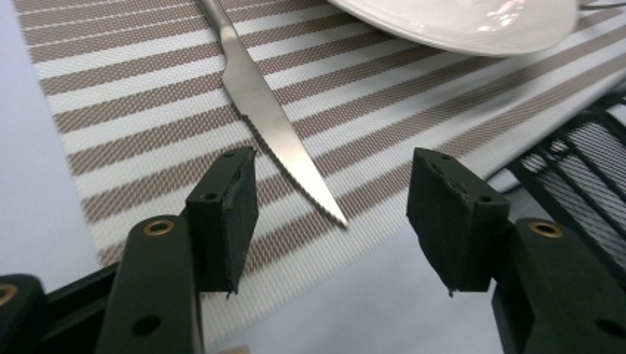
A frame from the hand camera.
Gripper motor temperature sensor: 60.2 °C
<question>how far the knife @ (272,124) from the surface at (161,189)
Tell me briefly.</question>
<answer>About 5.8cm apart.</answer>
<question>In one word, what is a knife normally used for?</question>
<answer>Cutting</answer>
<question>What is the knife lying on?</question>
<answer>The knife is lying on a striped placemat.</answer>
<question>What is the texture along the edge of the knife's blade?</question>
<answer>The edge of the blade is serrated with small teeth.</answer>
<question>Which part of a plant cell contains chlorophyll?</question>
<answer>The chloroplast</answer>
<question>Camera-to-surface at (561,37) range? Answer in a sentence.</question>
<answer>The depth is 18.1cm.</answer>
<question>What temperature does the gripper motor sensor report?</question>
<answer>60.2 °C</answer>
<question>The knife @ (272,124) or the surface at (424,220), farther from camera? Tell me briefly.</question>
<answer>Looks like the knife @ (272,124).</answer>
